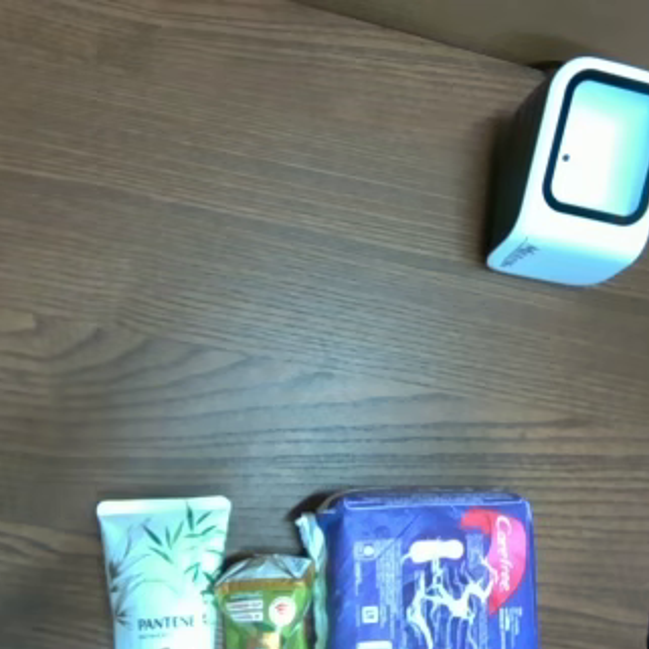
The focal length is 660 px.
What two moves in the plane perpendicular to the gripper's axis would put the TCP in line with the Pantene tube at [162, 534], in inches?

Left by 3.0 in and down by 7.1 in

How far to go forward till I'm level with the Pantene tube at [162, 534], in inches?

About 8.9 in

